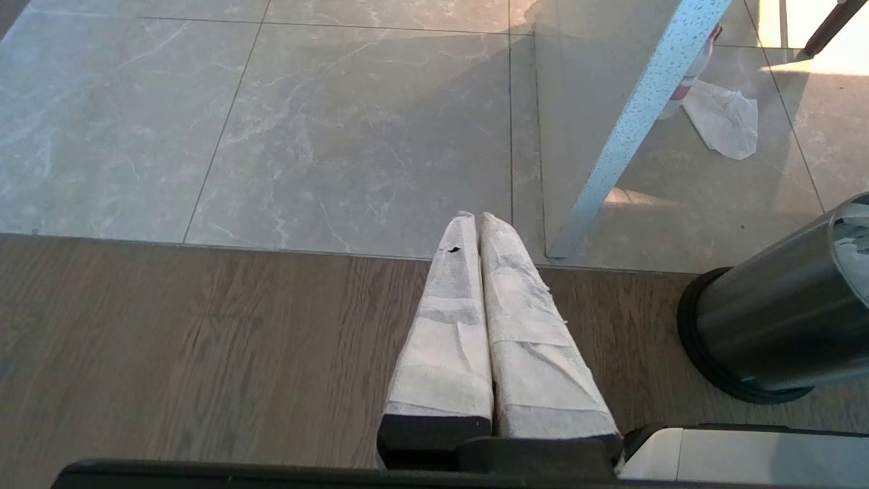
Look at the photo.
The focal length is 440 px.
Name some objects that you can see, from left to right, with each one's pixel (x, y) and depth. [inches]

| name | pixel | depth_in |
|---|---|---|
| white tissue | [727, 121] | 37.4 |
| metal trash can | [791, 318] | 21.5 |

